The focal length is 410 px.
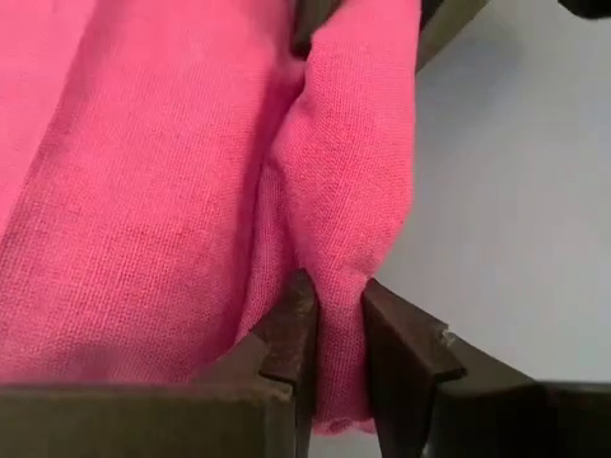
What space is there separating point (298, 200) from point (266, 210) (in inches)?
0.53

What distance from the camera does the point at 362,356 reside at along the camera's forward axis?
0.089 metres

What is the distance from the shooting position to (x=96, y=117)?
0.104 m

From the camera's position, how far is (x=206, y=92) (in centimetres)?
11.6

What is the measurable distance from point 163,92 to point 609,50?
0.656ft

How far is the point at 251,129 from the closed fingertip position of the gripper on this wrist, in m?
0.055

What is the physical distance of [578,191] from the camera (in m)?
0.169

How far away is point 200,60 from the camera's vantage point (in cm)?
11.8

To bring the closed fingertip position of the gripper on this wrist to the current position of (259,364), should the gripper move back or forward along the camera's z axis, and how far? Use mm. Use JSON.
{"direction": "back", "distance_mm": 47}

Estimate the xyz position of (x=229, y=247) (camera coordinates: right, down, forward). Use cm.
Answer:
(-2.0, 0.5, 10.7)

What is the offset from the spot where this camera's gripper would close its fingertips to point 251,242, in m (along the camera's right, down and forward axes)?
(-0.022, -0.017, 0.002)

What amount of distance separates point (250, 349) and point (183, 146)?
0.210 ft

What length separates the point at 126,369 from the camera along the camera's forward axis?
0.318 ft

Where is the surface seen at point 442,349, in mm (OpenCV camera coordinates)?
(22, 20, 68)

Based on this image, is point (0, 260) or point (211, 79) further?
point (211, 79)

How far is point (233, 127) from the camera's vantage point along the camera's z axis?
4.55 inches

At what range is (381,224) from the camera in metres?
0.096

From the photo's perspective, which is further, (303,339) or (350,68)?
(350,68)

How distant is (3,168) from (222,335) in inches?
2.53

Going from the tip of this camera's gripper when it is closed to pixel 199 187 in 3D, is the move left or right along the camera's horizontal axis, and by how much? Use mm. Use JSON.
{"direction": "left", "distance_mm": 35}

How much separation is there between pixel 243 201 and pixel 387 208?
0.039 metres

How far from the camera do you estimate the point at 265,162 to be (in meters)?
0.116

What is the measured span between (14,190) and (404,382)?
0.092m

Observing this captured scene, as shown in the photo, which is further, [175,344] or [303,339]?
[175,344]

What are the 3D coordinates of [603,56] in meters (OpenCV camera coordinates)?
(0.136, -0.078, 0.190)
